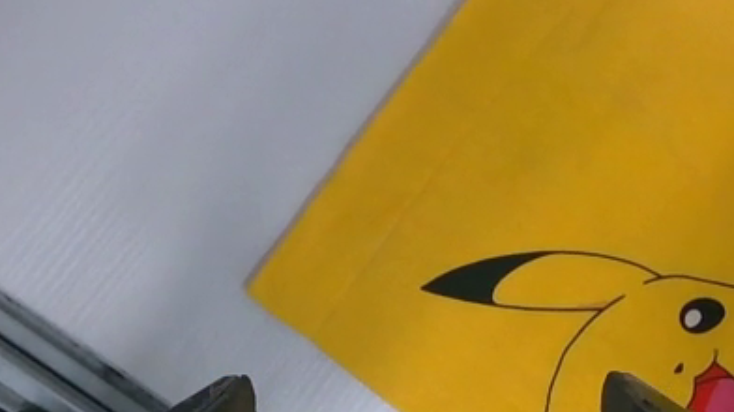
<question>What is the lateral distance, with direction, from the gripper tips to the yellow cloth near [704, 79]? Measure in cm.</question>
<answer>Around 15.4 cm to the right.</answer>
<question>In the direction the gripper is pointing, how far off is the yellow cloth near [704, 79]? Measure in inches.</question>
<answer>10.8 in or so.</answer>
